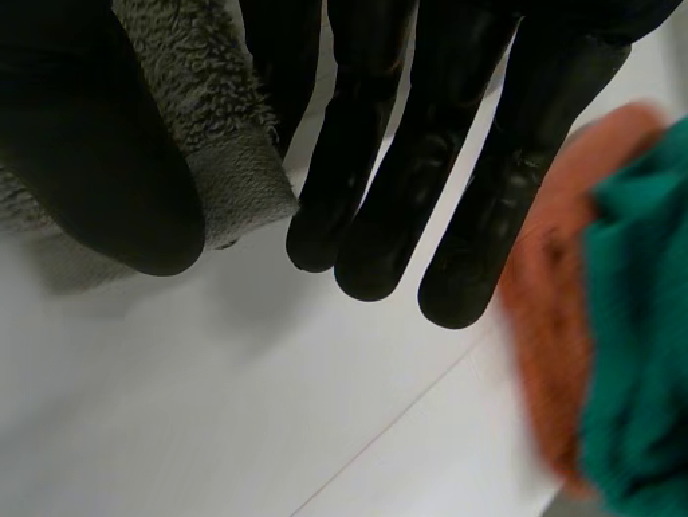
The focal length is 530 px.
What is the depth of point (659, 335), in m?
0.23
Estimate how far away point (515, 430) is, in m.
0.31
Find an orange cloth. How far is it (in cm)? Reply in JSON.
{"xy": [542, 284], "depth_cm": 26.8}
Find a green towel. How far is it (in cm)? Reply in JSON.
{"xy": [655, 246], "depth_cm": 22.1}
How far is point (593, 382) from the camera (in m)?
0.26
